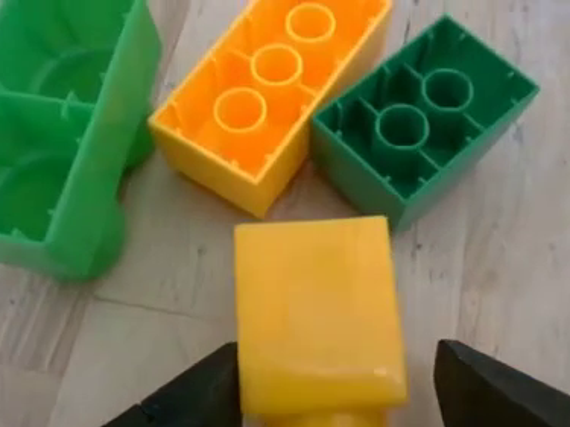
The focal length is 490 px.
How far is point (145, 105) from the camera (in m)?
0.12
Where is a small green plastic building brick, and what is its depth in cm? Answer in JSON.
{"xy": [415, 122], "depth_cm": 12.2}
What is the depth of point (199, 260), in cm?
13.5
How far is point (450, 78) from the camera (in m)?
0.12
